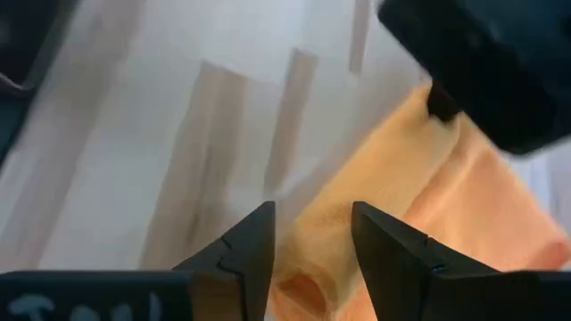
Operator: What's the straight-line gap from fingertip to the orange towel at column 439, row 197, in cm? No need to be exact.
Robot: 10
